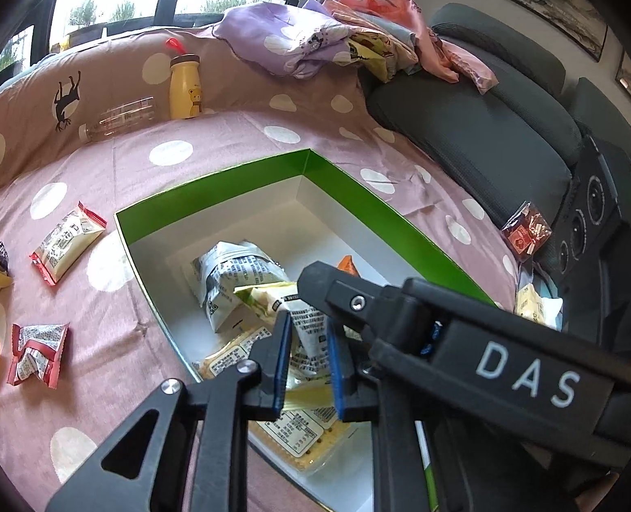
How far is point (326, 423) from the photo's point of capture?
0.444 ft

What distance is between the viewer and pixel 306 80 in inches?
20.26

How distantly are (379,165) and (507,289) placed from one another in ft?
1.130

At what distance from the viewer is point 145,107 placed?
1.051ft

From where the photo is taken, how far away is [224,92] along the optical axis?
16.39 inches

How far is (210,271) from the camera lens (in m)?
0.159

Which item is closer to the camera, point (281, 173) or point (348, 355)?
point (348, 355)

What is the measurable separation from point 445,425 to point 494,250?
50.5 centimetres

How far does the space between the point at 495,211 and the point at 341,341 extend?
2.125ft

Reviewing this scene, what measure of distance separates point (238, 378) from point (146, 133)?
1.389ft

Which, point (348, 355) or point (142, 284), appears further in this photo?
point (142, 284)

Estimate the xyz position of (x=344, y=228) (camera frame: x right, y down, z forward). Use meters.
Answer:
(0.031, -0.029, 0.264)

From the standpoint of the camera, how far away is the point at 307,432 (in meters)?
0.128

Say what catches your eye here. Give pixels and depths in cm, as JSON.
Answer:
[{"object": "grey packet", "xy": [234, 275], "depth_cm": 15.7}, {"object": "green-rimmed box", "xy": [214, 181], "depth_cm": 18.7}, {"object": "polka-dot bed", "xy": [107, 316], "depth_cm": 14.7}]

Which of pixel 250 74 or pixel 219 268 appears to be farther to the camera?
pixel 250 74

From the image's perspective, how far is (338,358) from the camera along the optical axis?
0.261ft

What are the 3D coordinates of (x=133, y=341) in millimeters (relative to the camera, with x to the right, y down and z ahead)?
(-138, 65, 145)

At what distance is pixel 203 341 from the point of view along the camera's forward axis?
164 mm
